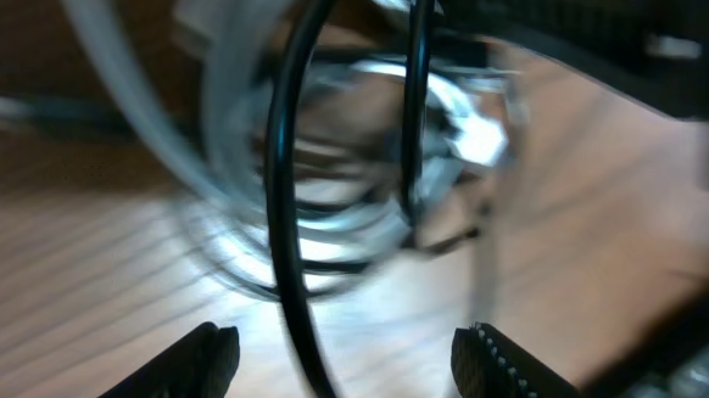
what depth is the spot at pixel 571,32 at
[cm] No need to be exact. Answer in a sentence.
Answer: Its depth is about 12cm.
Quick one: depth of the spot at pixel 234,226? [cm] No need to be exact. Answer in a sentence.
Answer: That's 14cm.
What's the distance from my viewpoint to the spot at pixel 565,292? [cm] No need to be exact. Tell me briefly.
Answer: Estimated at 23cm.
I want to know how far the spot at pixel 542,218 is from the camera. [cm] No need to be exact. Tell me briefly.
Answer: Around 20cm.
What's the z-distance of the spot at pixel 557,286 from the camera? [cm] No need to be exact. Tell me briefly.
Answer: Around 22cm.
From the spot at pixel 234,226, how far is the spot at pixel 285,353? [cm] No need to be exact. Tell me briefly.
Answer: approx 6cm
Work out how far the spot at pixel 285,353 is from the camera's viewpoint. [cm] No need to be exact. Answer in a sentence.
Answer: I'd estimate 17cm.
